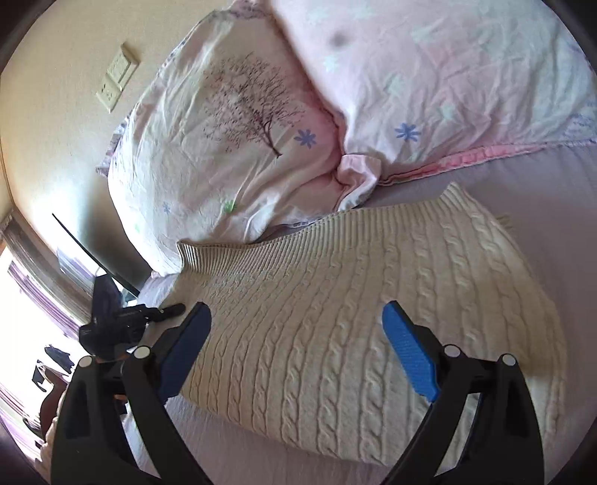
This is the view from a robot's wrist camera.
How far from the camera would you say point (x=355, y=103) is? Give it in m.

about 0.197 m

depth of point (x=159, y=278) relative to point (x=165, y=321), how much more
Give it in m.

about 0.234 m

Check which of point (x=226, y=216) and point (x=116, y=188) is farther from the camera.

point (x=116, y=188)

Estimate the distance that separates point (x=159, y=278) and point (x=263, y=150). Give it in m.

about 0.464 m

Need depth of point (x=375, y=187) from the camera. Give it in m.

about 0.264 m

What's the spatial distance between point (x=375, y=187) and point (x=355, y=103)? Give it in m.

about 0.106 m

